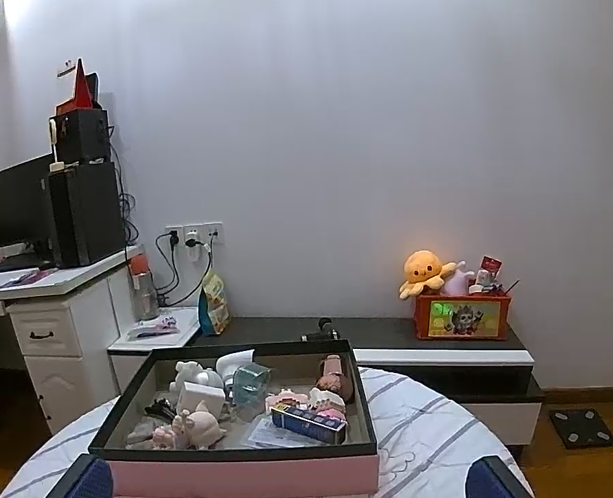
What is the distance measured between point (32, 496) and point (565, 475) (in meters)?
1.549

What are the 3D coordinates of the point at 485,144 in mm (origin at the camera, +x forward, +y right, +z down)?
(1455, 659, -414)

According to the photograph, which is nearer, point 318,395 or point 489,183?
point 318,395

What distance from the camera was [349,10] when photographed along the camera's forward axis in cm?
142.8

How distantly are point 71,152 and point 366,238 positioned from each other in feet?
3.729

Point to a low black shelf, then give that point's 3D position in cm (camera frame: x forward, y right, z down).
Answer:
[432,343], at (135.7, 42.8, 30.6)

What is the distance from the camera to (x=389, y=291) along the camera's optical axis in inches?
63.19

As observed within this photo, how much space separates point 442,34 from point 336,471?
155.3 centimetres

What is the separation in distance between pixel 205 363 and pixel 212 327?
985 mm

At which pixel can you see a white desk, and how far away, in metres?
(20,295), 1.199 metres

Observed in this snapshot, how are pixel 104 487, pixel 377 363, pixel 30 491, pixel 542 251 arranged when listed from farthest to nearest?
pixel 542 251 → pixel 377 363 → pixel 30 491 → pixel 104 487

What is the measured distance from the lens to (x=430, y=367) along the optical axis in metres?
1.242

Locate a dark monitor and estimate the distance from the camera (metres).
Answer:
(17,209), 1.567 metres

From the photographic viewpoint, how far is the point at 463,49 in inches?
55.16

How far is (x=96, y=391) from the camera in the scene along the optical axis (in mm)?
1286

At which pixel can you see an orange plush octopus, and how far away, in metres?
(425,271), 1.393 metres

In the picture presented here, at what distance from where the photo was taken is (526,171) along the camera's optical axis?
145.1 cm

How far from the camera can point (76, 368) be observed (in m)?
1.241

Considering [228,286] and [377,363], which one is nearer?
[377,363]

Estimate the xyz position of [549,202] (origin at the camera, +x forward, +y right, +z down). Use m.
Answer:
(1.457, 0.938, -0.226)

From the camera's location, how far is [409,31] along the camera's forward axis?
141.6cm
